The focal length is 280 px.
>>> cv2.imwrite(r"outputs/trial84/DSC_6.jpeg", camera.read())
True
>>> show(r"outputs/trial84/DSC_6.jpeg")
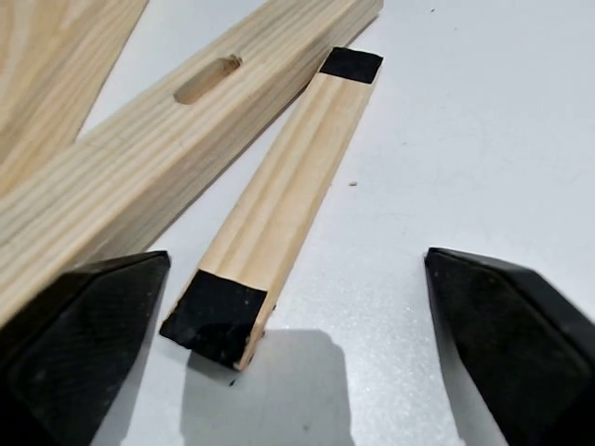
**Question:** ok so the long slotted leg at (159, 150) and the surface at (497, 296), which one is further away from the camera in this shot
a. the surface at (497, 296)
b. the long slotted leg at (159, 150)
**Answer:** b

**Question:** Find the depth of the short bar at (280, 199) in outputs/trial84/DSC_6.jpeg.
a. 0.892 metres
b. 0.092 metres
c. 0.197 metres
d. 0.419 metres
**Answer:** b

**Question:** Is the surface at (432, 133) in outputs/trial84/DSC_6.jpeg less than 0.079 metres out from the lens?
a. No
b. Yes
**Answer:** a

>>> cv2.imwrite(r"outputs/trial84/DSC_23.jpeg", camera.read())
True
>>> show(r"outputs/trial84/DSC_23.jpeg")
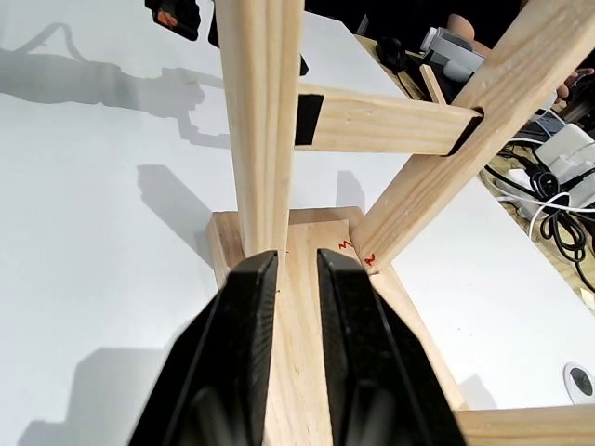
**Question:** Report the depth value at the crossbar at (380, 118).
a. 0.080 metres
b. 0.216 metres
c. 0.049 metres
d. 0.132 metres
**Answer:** d

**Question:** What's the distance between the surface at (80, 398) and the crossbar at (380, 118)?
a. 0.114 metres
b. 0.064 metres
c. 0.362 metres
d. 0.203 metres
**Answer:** d

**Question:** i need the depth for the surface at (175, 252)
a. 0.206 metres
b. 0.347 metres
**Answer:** a

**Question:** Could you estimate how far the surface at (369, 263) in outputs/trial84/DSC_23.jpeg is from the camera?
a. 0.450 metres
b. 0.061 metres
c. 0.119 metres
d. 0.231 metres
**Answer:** d

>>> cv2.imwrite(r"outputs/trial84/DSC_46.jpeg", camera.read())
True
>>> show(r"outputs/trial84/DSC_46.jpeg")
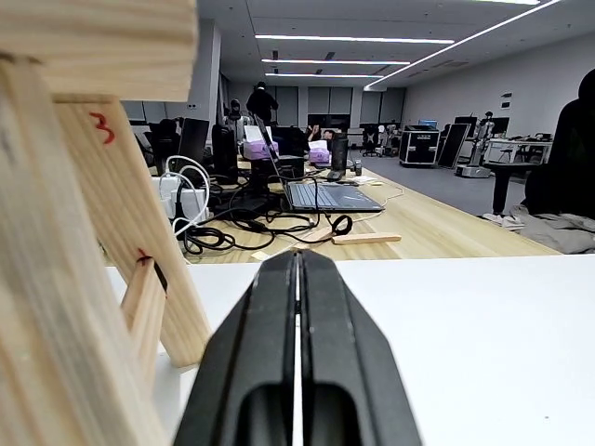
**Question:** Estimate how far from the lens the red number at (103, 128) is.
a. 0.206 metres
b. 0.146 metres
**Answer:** b

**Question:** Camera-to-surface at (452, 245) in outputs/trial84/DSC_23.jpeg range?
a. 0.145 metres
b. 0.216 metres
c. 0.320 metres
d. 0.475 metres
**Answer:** c

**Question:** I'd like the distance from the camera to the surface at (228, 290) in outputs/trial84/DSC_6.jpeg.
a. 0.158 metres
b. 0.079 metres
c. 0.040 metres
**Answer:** b

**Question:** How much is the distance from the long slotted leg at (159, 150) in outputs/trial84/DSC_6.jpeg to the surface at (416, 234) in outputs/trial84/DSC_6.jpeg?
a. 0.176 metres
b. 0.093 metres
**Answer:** b

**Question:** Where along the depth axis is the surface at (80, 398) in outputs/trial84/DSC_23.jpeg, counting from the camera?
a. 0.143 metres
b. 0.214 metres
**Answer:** a

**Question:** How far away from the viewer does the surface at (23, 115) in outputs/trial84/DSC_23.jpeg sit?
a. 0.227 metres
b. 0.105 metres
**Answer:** a

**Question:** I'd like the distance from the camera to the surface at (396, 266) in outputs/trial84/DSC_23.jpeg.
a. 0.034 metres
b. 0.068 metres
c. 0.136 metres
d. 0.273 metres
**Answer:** d

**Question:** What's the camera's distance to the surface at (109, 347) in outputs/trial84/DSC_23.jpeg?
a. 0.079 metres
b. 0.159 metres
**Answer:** b

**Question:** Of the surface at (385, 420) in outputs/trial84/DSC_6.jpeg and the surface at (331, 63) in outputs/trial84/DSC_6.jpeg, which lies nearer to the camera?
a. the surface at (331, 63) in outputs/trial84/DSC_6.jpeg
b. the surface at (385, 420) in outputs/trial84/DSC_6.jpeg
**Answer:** b

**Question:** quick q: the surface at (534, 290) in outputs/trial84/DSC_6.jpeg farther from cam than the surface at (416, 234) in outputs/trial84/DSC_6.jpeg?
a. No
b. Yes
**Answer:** a

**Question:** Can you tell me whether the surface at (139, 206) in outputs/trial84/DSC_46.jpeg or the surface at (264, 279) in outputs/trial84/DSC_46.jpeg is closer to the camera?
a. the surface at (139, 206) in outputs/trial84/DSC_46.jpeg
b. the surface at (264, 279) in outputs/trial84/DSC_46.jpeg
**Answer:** b

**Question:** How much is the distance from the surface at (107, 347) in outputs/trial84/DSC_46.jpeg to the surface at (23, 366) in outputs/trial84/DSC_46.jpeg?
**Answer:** 0.019 metres

